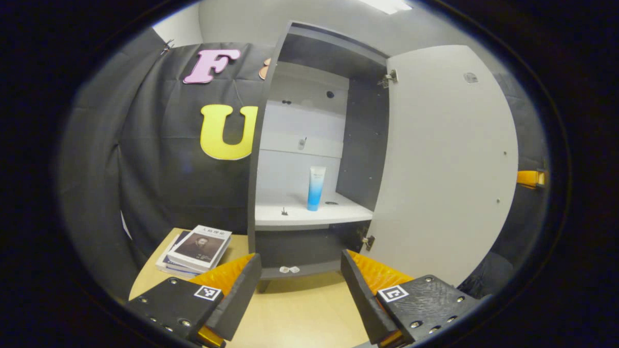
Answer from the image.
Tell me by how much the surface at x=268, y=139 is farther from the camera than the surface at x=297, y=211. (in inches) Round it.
7 inches.
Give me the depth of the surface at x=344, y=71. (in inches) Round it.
24 inches.
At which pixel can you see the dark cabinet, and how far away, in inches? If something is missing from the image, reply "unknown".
x=266, y=145, 25 inches
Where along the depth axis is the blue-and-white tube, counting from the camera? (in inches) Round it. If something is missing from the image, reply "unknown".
19 inches.
